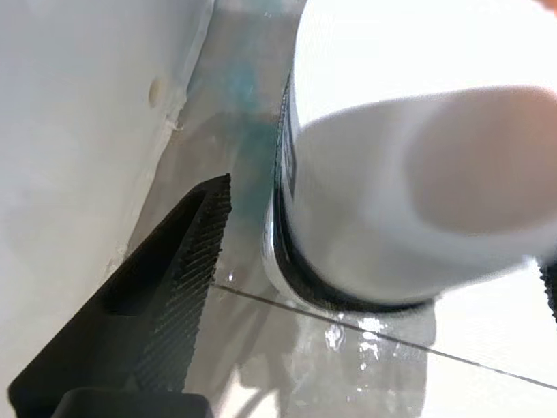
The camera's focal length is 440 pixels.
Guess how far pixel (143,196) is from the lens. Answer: 29.0 centimeters
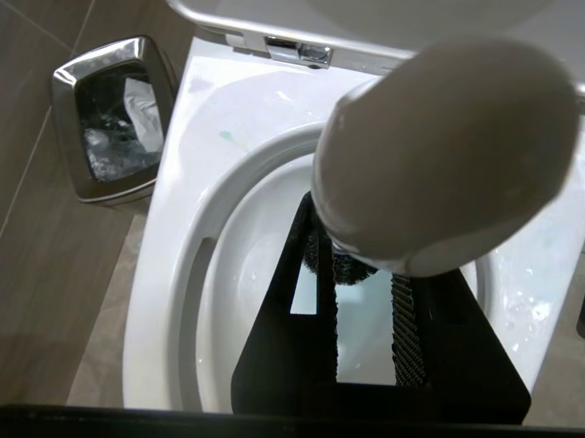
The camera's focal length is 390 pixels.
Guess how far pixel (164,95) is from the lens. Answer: 54.9 centimeters
